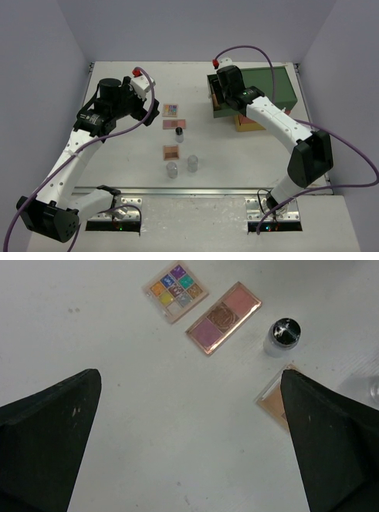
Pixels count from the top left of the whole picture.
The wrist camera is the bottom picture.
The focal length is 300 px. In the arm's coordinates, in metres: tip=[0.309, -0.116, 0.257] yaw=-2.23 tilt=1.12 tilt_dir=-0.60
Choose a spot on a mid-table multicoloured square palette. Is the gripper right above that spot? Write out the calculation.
Mid-table multicoloured square palette: at (176, 286)
Where the gripper would land: (220, 399)
Offset right in the image ~ -0.060 m
Offset up in the image ~ 0.160 m
Image right, in the arm's axes = (cos(yaw), sin(yaw)) = (cos(-2.23), sin(-2.23)) = (-0.612, -0.790)
Image up, in the arm's axes = (-sin(yaw), cos(yaw)) = (0.790, -0.612)
Move = offset right * image right + offset up * image up = -0.060 * (-0.612, -0.790) + 0.160 * (0.790, -0.612) = (0.163, -0.051) m
New position = tip + move = (0.309, -0.116) + (0.163, -0.051) = (0.472, -0.167) m
Distance to move = sqrt(0.163**2 + (-0.051)**2) = 0.171 m
Lined up (within 0.02 m)? 0.171 >= 0.02, so no
